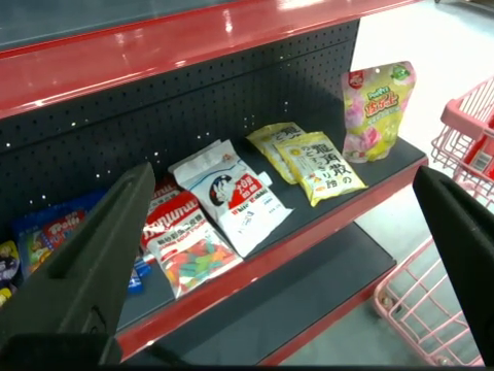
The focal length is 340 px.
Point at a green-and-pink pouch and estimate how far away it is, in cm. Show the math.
Position in the image: (376, 108)
Edges: (379, 66), (379, 159)
Size in the image = 159 - 66 = 93 px
Real size ≈ 19.9 cm
Depth = focal length × real size / size in the image = 340 × 19.9 / 93 = 72.8 cm
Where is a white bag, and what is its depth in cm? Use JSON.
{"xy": [231, 196], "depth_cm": 63.1}
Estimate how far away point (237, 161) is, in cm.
68.6
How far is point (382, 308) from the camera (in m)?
0.91
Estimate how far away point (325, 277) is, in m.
0.98
